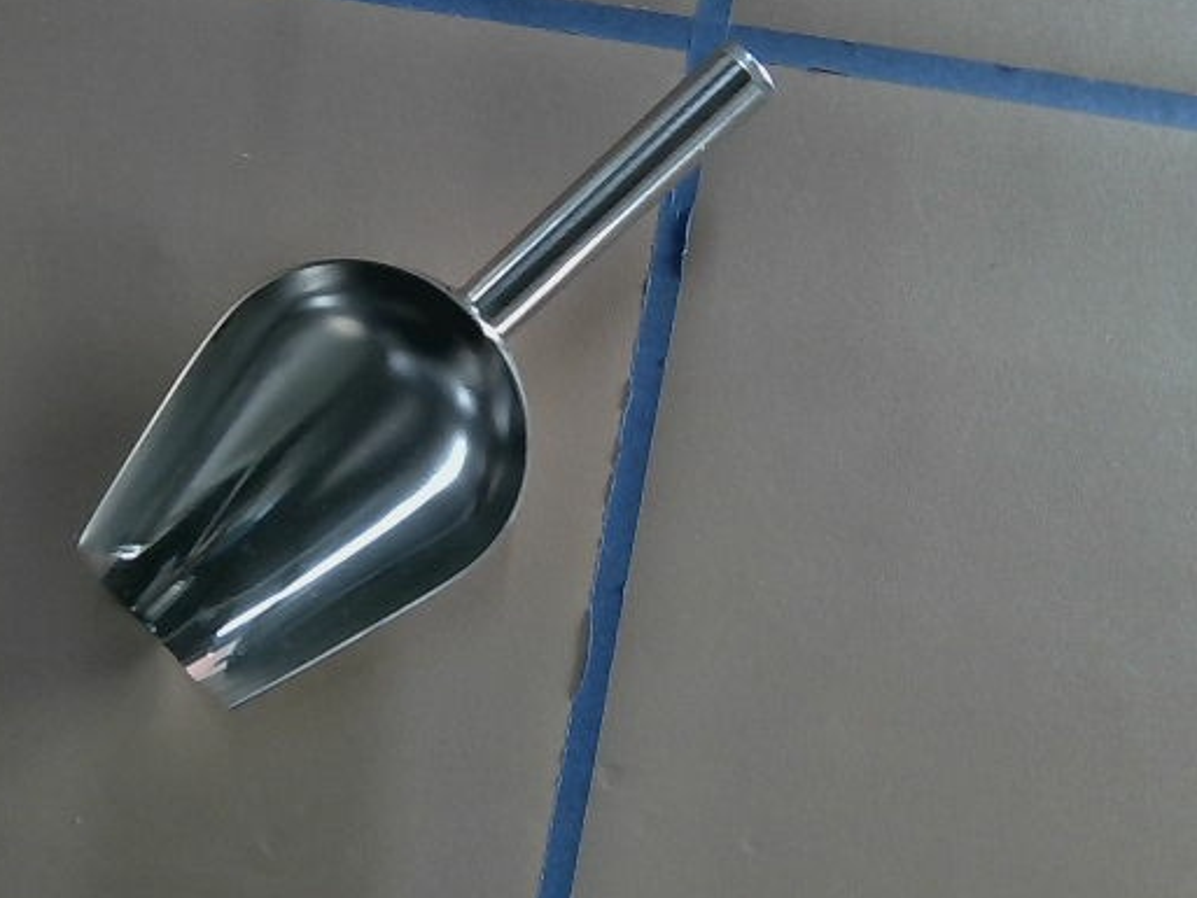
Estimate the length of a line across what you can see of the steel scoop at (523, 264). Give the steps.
Real size: about 23.5 cm
Edges: (154, 633), (738, 50)
Size in pixels = sqrt((738 - 154)^2 + (633 - 50)^2) = 825 px
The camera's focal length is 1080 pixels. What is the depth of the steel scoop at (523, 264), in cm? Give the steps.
Depth = focal length * real size / size in pixels = 1080 * 23.5 / 825 = 30.8 cm
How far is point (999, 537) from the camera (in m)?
0.328
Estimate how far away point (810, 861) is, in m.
0.337
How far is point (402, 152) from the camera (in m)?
0.329
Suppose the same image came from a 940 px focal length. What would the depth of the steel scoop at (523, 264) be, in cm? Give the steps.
Depth = focal length * real size / size in pixels = 940 * 23.5 / 825 = 26.8 cm
